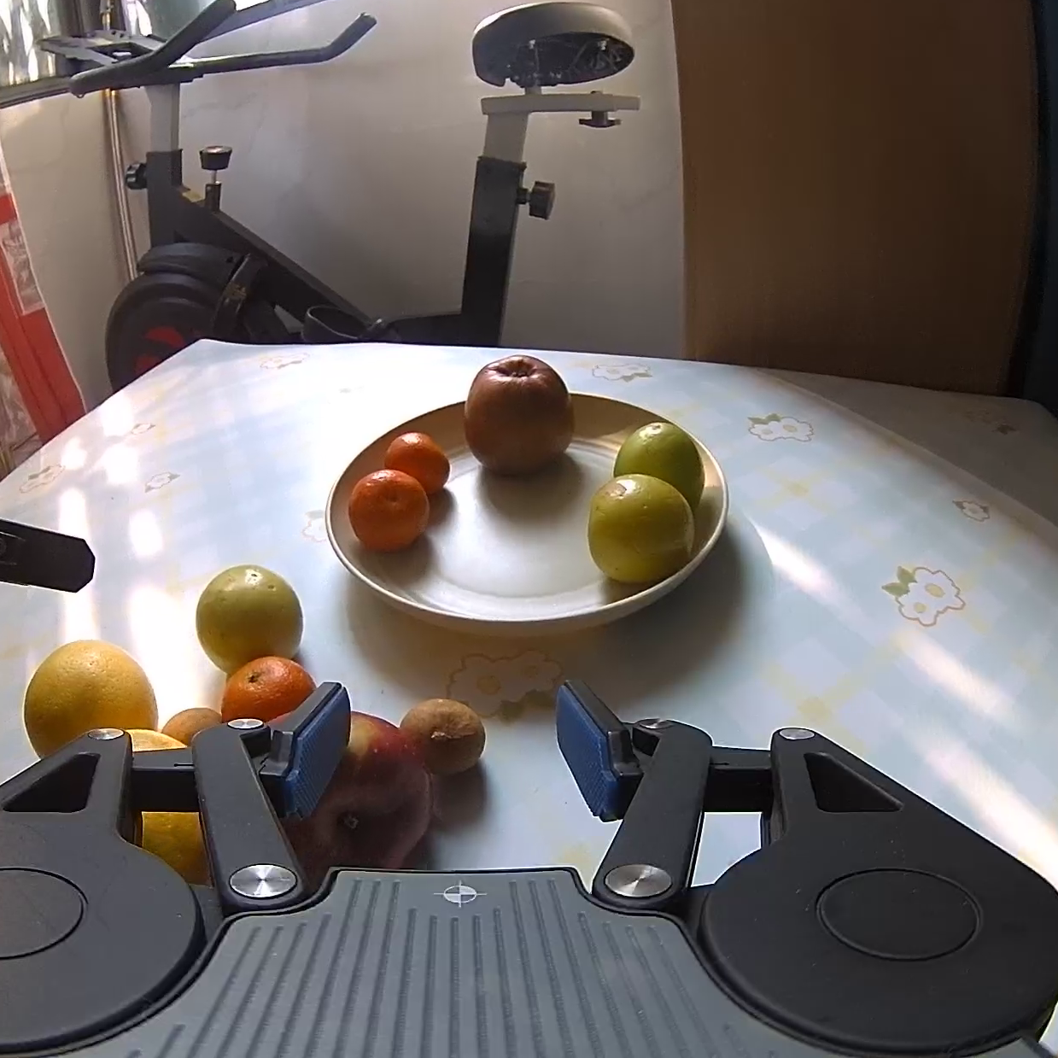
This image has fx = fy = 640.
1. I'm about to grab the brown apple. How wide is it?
about 58 mm
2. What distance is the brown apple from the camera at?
about 322 mm
